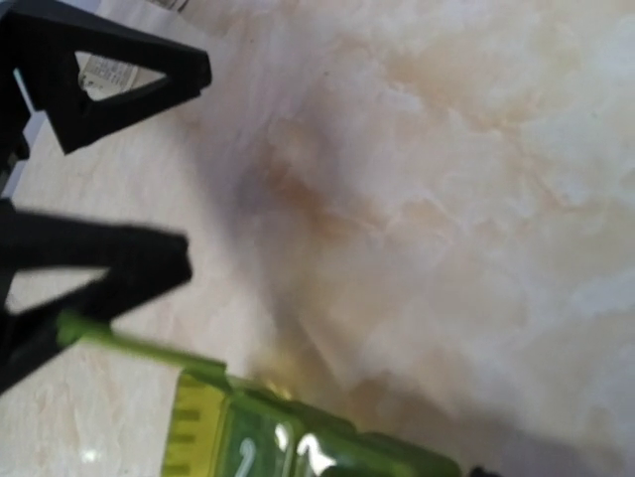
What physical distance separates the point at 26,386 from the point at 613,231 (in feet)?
1.294

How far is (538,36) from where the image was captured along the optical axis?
4.47 inches

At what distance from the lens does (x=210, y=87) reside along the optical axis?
0.776 ft

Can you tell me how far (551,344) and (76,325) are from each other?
0.371 ft

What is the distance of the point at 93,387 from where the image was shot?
0.249 meters

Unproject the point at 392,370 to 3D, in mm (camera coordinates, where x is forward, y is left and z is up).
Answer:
(121, -20, -32)

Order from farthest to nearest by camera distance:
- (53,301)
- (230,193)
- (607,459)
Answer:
(230,193) > (53,301) > (607,459)

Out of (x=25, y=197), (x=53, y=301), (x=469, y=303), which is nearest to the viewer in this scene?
(x=469, y=303)

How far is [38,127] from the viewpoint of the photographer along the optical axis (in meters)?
0.599

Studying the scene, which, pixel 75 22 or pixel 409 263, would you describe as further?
pixel 75 22

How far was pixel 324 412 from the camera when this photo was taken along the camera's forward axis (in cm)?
12.8

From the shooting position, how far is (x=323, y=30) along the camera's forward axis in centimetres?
18.0

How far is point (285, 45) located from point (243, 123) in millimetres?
36

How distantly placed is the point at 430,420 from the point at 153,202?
0.185 m

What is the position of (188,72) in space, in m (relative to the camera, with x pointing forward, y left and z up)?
(0.190, 0.049, 0.065)

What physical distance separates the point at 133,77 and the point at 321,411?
281 mm

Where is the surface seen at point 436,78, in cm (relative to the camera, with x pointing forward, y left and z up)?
(13.5, -3.4, 4.4)

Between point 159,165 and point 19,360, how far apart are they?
0.483ft

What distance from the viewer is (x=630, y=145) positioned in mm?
92

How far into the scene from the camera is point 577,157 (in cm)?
10.0

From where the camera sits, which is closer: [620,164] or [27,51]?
[620,164]

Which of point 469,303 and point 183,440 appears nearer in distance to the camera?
point 469,303

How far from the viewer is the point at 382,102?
0.485ft
